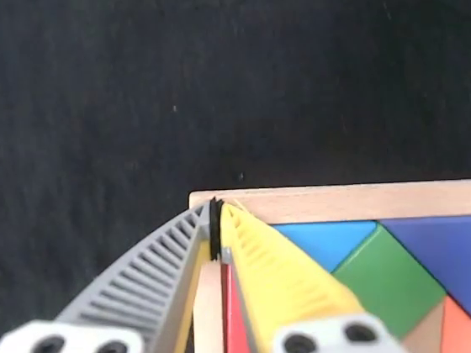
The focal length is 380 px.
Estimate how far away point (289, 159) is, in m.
0.123
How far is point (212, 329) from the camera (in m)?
0.131
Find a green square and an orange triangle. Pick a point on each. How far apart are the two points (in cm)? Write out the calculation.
Green square: pixel (392, 286), depth ≈ 12.3 cm
Orange triangle: pixel (465, 342), depth ≈ 12.6 cm
Difference in the image plane ≈ 3.3 cm
Depth difference = 12.6 − 12.3 = 0.3 cm
Distance = √(difference in the image plane² + depth difference²) = √(3.3² + 0.3²) = 3.3 cm
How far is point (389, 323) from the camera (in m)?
0.124
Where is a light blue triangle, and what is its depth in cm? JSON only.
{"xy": [328, 242], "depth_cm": 12.3}
